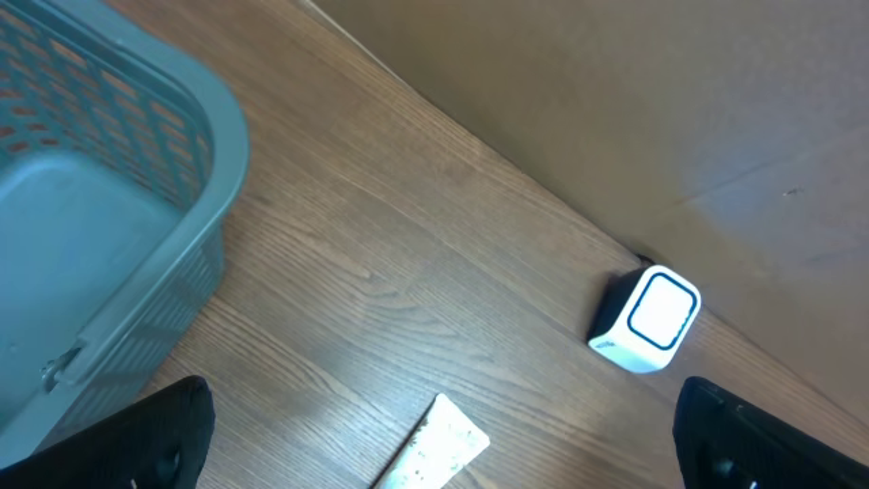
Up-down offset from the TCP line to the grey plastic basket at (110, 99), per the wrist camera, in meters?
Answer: 0.029 metres up relative to the gripper axis.
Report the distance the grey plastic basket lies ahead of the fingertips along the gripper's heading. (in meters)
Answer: Roughly 0.252 metres ahead of the tips.
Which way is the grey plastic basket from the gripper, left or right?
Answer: Easy: left.
